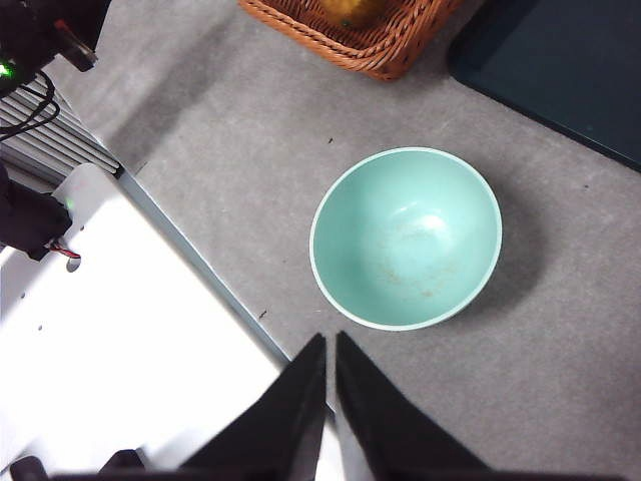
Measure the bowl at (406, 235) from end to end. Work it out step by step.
True size: about 12.1 cm
Endpoints: (309, 238), (501, 238)
Size in pixels = 501 - 309 = 192 px
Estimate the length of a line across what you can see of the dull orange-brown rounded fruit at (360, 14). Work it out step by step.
True size: about 4.7 cm
Endpoints: (326, 14), (380, 14)
Size in pixels = 380 - 326 = 54 px
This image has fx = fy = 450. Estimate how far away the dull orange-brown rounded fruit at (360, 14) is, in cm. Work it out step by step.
Depth = focal length * true size / size in pixels = 450 * 4.7 / 54 = 39.2 cm
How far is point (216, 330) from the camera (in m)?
0.37
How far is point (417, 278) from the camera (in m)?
0.32
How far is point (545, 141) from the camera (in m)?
0.32
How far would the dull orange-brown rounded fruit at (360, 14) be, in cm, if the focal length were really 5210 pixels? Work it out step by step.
Depth = focal length * true size / size in pixels = 5210 * 4.7 / 54 = 453.5 cm
